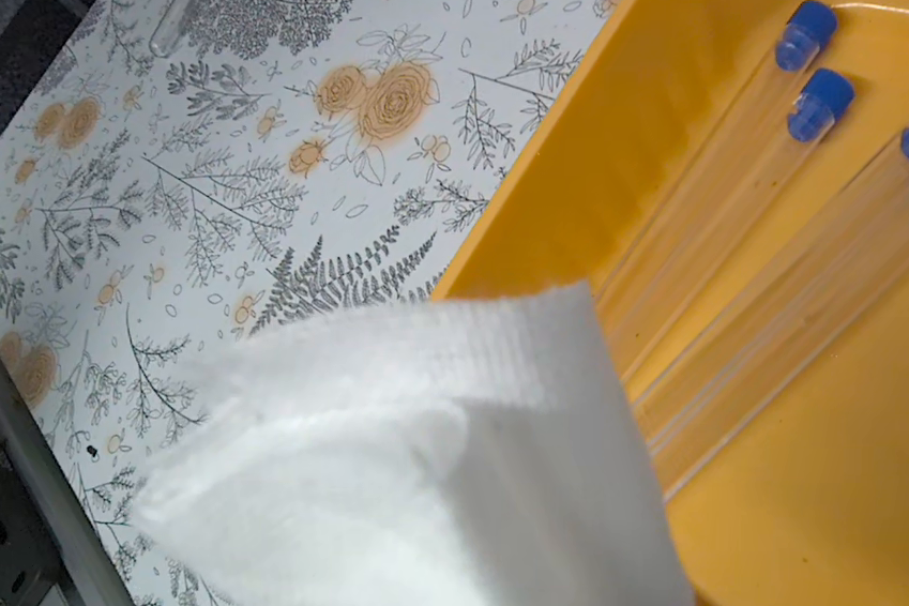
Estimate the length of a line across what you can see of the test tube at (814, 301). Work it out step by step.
Physical size ≈ 3.1 cm
Opposite edges: (773, 260), (843, 331)
Size in pixels = √((843 − 773)² + (331 − 260)²) = 100 px
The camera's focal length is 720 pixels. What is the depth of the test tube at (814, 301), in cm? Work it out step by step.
Depth = focal length × physical size / size in pixels = 720 × 3.1 / 100 = 22.3 cm
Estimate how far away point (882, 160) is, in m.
0.237
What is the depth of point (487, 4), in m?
0.353
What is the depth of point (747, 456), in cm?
22.7
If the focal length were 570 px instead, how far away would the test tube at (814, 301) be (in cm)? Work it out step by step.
Depth = focal length × physical size / size in pixels = 570 × 3.1 / 100 = 17.7 cm
